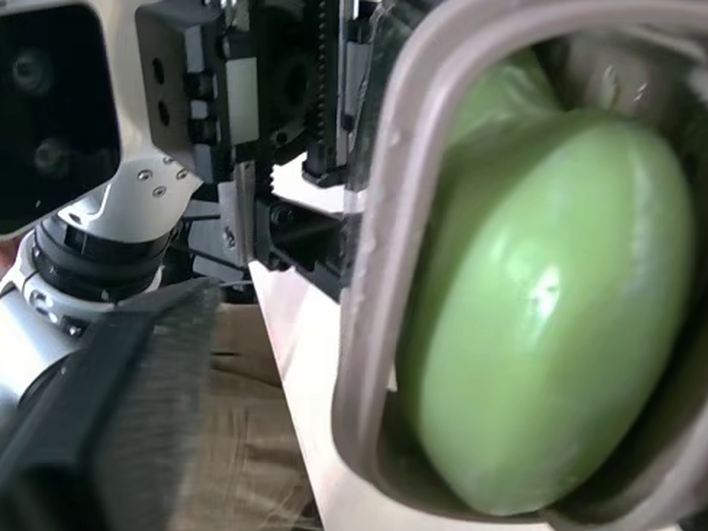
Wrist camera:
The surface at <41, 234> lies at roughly 24cm from the camera.
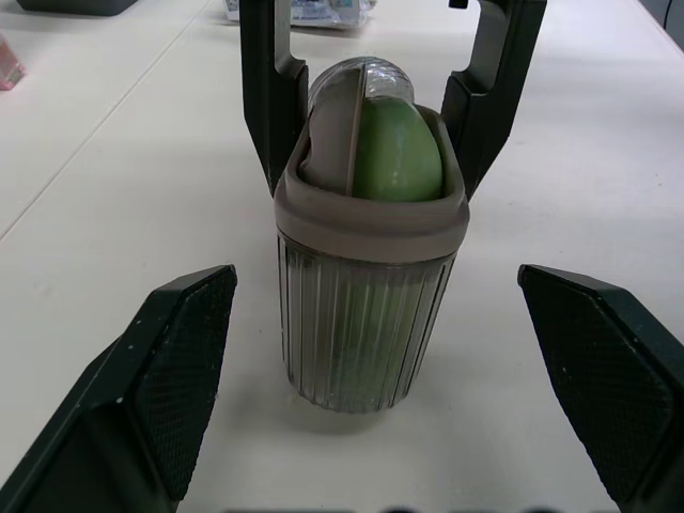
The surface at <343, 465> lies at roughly 11cm from the camera.
